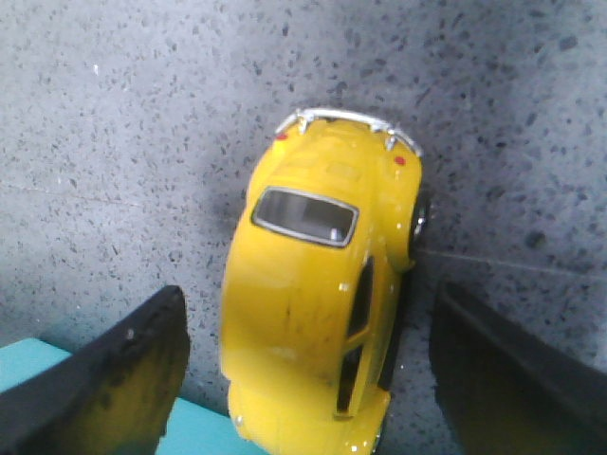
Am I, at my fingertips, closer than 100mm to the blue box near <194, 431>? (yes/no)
Yes
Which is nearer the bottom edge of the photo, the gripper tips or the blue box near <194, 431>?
The blue box near <194, 431> is closer to the bottom edge than the gripper tips.
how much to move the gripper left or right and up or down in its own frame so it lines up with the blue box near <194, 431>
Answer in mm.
You'd move 37mm left and 59mm down.
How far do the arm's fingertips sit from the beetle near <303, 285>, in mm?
19mm from the fingertips.
